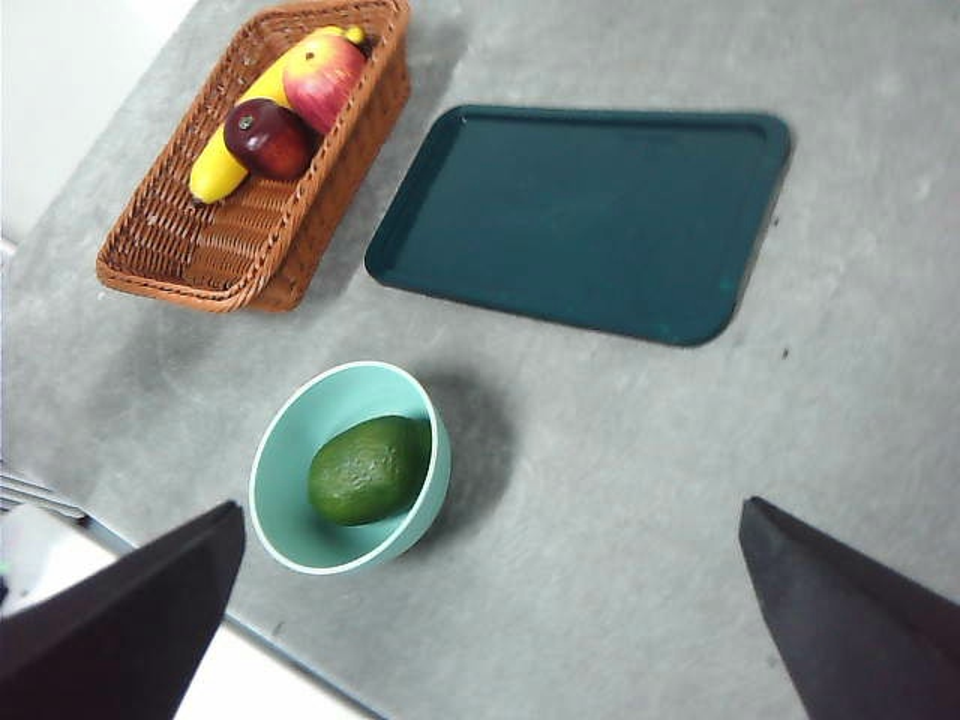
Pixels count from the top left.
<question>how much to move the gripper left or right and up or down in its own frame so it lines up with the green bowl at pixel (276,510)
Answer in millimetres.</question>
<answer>left 122 millimeters / down 146 millimeters</answer>
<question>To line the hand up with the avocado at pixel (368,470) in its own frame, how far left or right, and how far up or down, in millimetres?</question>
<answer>left 68 millimeters / down 118 millimeters</answer>
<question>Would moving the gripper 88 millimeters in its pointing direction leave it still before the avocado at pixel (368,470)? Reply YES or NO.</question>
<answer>YES</answer>
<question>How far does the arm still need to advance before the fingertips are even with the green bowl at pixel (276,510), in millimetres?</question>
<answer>roughly 221 millimeters</answer>
